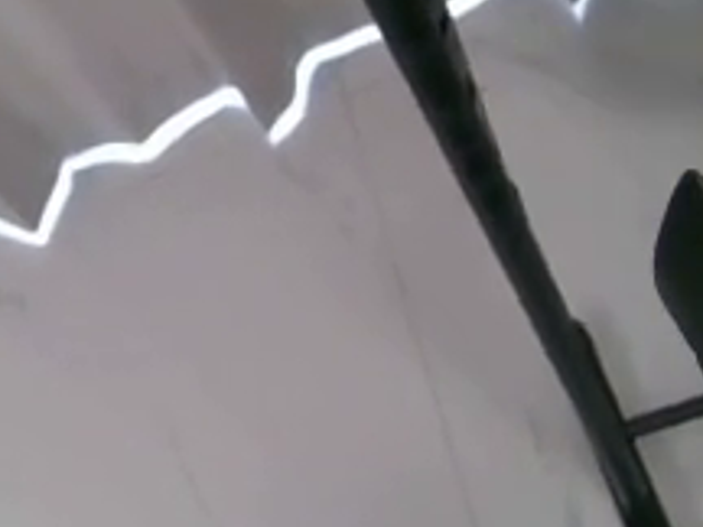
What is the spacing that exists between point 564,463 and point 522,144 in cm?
40.6

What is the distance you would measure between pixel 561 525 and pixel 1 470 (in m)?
0.707

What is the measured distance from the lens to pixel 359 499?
1.165 metres

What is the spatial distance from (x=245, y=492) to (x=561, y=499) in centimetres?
34.5

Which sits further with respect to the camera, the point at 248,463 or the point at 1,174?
the point at 1,174

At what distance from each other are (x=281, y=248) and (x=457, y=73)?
0.894 m

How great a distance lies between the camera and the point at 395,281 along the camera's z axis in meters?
1.294

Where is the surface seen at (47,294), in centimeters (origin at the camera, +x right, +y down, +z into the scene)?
(-43.9, 4.6, 148.2)

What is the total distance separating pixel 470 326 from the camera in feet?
4.036

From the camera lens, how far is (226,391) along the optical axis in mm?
1292

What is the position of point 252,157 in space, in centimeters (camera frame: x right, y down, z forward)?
(-14.1, -14.8, 148.2)

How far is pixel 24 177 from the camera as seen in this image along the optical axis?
1517 mm

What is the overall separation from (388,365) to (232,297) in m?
0.243

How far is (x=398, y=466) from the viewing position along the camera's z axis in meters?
1.170

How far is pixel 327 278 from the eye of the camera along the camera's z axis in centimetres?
133.3

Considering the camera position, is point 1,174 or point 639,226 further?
point 1,174

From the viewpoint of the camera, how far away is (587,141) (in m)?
1.304

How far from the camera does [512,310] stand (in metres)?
1.219

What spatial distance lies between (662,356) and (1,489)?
810mm

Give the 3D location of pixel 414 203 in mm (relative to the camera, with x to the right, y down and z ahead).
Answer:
(74, -74, 1345)
